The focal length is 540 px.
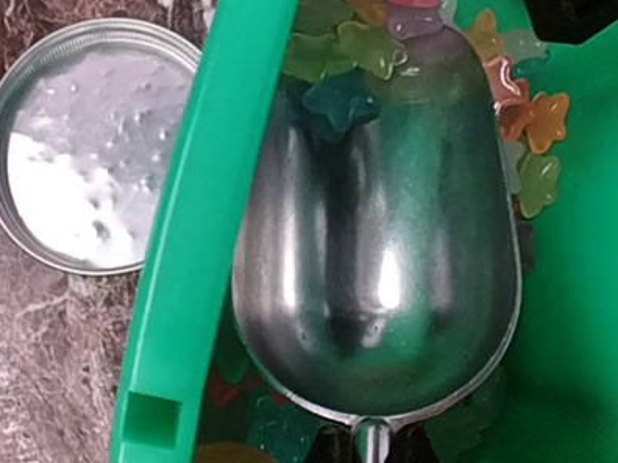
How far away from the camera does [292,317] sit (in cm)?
10.2

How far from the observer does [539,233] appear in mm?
158

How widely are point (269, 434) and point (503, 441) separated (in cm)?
7.3

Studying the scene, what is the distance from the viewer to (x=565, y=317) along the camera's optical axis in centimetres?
13.9

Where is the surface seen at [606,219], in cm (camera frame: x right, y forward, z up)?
(8.1, 13.0, 0.2)

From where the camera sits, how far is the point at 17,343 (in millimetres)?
153

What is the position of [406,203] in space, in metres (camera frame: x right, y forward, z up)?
(0.020, 0.108, 0.006)

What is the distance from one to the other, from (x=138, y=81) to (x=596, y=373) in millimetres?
168

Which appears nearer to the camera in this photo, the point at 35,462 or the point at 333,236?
the point at 333,236

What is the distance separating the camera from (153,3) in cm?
17.9

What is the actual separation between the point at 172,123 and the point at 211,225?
117 mm

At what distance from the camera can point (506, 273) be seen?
10.6 cm

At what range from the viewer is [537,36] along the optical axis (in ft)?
0.441

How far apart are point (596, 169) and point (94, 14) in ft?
0.580

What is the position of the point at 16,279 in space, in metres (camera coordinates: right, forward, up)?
(-0.095, 0.156, -0.017)

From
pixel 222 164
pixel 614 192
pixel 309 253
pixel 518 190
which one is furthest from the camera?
pixel 518 190

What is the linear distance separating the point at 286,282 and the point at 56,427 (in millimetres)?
105

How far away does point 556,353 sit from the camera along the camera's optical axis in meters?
0.140

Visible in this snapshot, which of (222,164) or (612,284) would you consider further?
(612,284)

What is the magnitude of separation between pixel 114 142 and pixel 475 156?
0.116 m

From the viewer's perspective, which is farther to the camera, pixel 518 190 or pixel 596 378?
pixel 518 190

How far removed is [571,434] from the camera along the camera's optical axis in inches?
4.94

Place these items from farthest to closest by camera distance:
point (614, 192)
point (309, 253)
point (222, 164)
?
point (614, 192) > point (309, 253) > point (222, 164)
